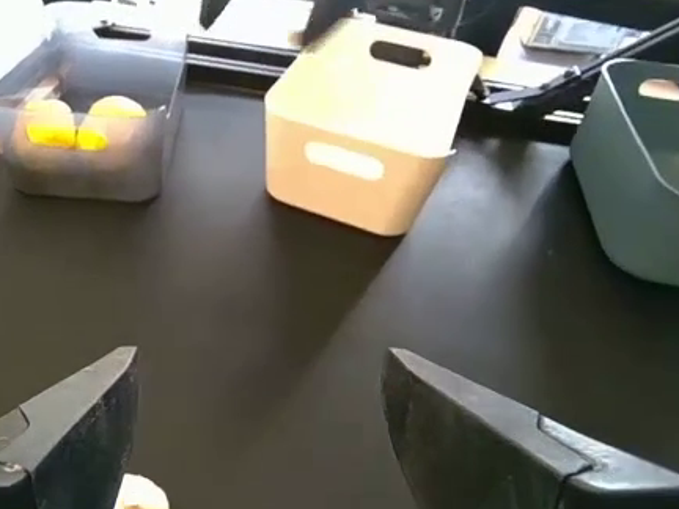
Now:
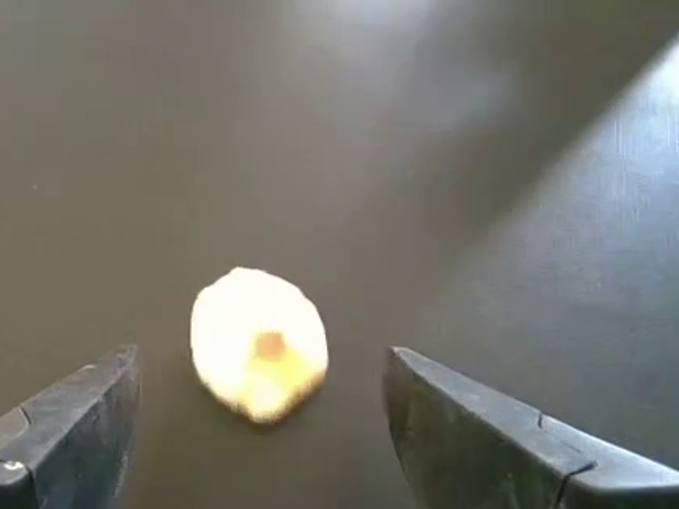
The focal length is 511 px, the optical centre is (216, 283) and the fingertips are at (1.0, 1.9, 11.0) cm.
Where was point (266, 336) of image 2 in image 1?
[131, 508]
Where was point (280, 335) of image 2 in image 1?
[138, 506]
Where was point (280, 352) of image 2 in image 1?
out of view
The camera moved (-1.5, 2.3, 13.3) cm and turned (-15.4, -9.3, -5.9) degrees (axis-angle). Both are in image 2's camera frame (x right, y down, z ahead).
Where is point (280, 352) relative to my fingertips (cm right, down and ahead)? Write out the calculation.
In image 1: out of view, so can't triangulate
Depth by eye ≈ 13.1 cm
Right of the camera = (x - centre x) · depth / focal length = (280 - 216) · 13.1 / 511 = 1.6 cm
Down from the camera = (y - centre y) · depth / focal length = (352 - 283) · 13.1 / 511 = 1.8 cm
From the fingertips = (right, down, depth) - fingertips = (1.6, 1.8, 13.1) - (1.0, 1.9, 11.0) = (0.6, -0.1, 2.1) cm
Is that point where the fingertips would close? no
